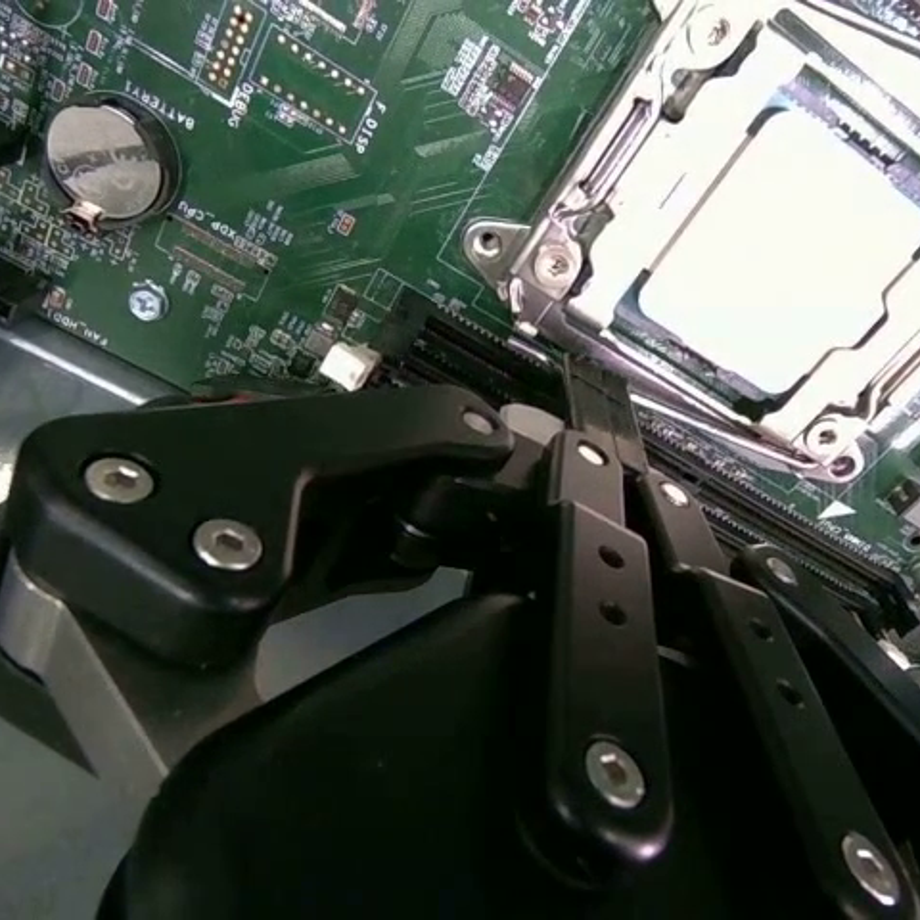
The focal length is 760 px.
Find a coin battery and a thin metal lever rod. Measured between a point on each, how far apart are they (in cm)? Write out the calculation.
Coin battery: at (104, 158), depth ≈ 13.4 cm
Thin metal lever rod: at (687, 416), depth ≈ 16.4 cm
Difference across the image ≈ 11.9 cm
Depth difference = 16.4 - 13.4 = 3.0 cm
Distance = √(difference across the image² + depth difference²) = √(11.9² + 3.0²) = 12.3 cm
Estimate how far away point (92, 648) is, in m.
0.070
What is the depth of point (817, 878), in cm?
6.4
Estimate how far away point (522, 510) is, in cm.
11.6
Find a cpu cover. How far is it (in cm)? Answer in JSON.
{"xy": [669, 104], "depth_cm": 12.9}
